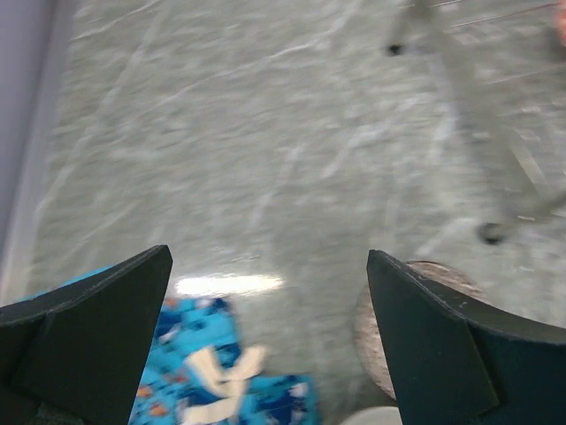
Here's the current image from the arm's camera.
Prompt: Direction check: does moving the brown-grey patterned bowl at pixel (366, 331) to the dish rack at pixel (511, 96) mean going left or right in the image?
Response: right

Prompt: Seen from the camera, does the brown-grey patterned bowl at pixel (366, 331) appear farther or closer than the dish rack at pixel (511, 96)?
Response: closer

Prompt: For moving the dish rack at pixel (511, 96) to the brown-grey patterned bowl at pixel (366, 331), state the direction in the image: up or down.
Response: down

